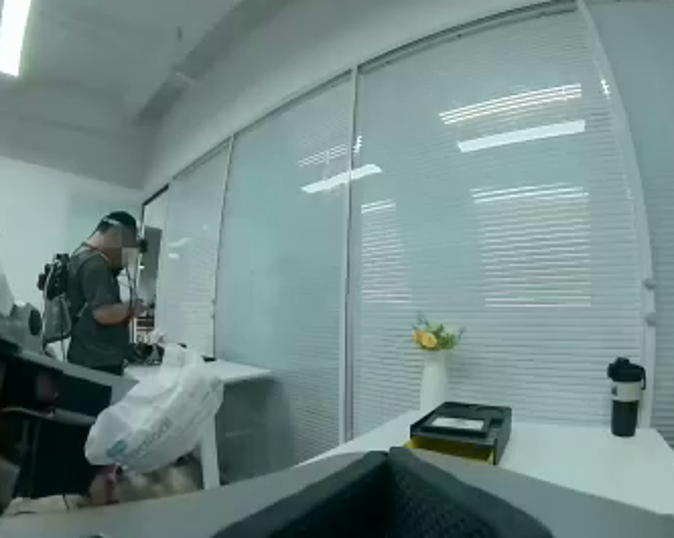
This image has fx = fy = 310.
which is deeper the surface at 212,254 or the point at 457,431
the surface at 212,254
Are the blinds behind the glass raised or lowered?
The blinds are lowered.
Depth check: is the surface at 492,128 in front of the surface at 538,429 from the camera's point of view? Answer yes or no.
no
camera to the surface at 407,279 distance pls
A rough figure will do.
1.11m
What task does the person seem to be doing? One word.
Recording
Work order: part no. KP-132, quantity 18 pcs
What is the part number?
The part number is KP-132.
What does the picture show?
An office-like room with a long glass partition, white tables holding a vase of flowers and a tumbler, a white plastic bag, and a person wearing a backpack and head-mounted gear on the left.
